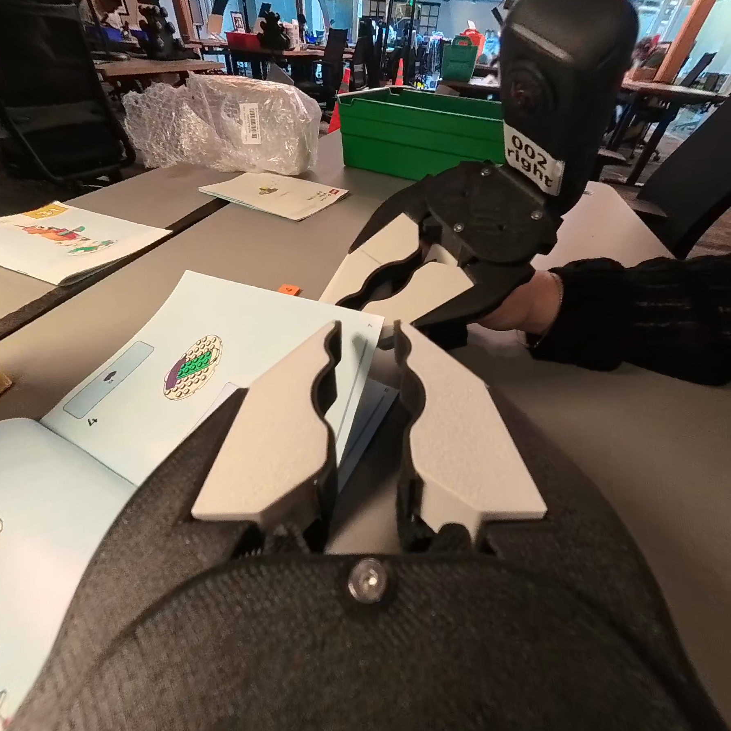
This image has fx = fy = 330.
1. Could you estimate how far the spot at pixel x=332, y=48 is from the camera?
375.8cm
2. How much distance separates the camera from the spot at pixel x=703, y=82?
389.2cm
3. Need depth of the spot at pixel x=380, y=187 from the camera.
53.0cm
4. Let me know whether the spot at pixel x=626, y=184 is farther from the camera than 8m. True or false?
false
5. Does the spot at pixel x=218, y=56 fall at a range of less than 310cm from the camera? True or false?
false
